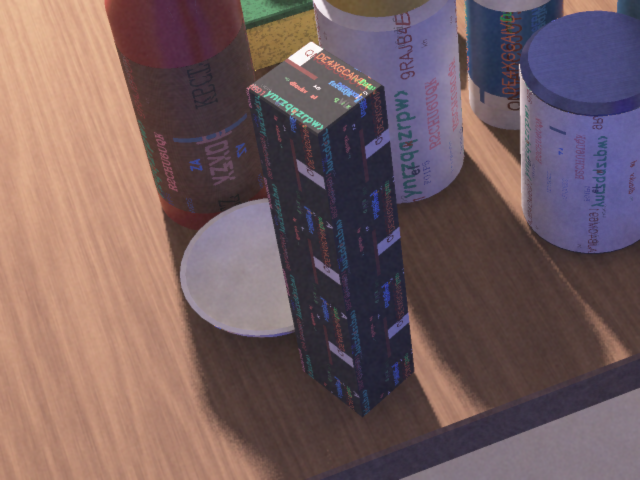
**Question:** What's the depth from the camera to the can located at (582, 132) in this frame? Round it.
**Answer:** 71 cm

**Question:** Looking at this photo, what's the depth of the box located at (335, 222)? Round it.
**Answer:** 62 cm

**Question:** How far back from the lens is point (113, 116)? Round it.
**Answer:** 89 cm

